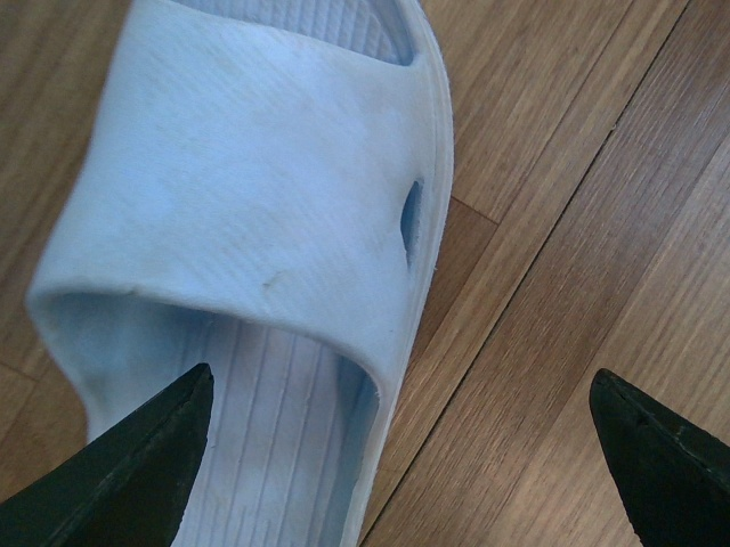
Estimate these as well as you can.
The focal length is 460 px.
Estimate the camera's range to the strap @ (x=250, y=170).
Roughly 8.8 cm from the viewpoint.
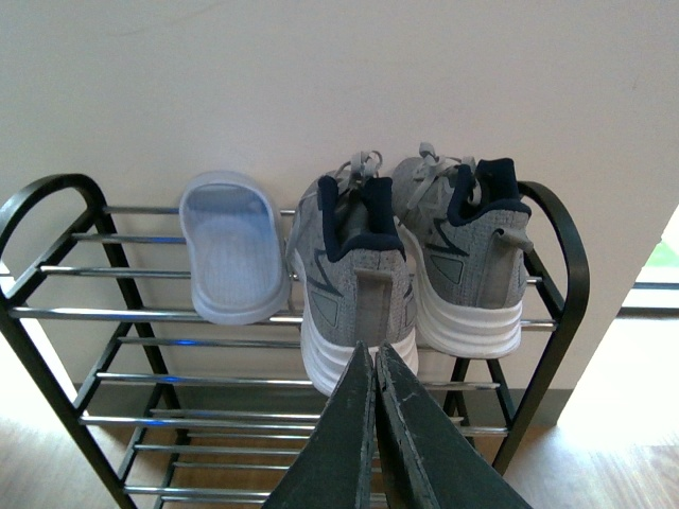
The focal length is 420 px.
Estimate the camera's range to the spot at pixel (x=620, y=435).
Roughly 84.1 cm from the viewpoint.
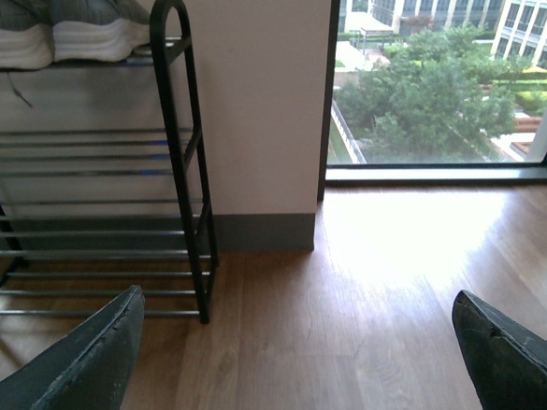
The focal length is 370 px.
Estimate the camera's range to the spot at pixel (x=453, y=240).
Roughly 95.5 cm from the viewpoint.
